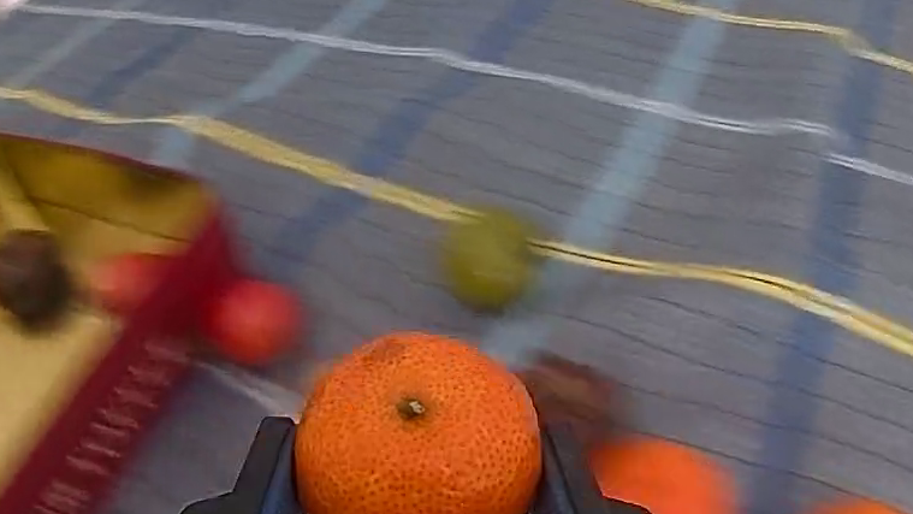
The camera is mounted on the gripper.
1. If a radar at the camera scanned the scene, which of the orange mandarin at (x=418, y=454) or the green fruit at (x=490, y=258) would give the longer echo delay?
the green fruit
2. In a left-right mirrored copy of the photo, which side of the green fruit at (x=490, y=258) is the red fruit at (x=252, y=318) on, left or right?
right
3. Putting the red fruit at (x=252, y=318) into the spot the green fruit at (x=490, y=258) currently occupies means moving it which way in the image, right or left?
right
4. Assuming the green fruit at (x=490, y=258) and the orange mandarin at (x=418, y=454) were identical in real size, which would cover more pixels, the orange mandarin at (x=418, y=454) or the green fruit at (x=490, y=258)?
the orange mandarin
